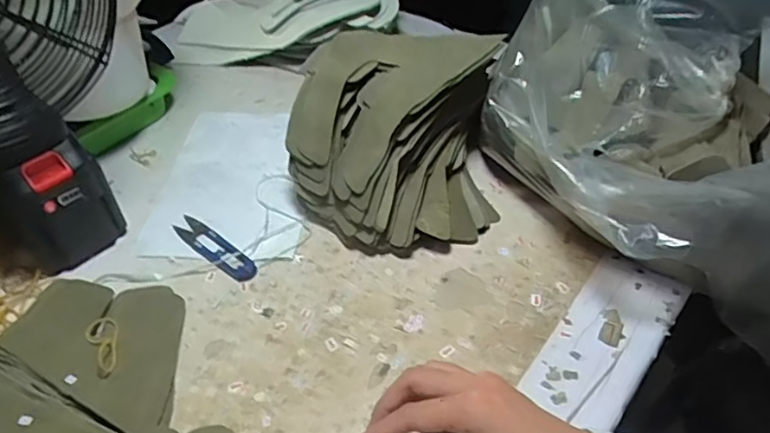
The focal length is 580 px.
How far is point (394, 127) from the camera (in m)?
0.451
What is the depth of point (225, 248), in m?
0.510
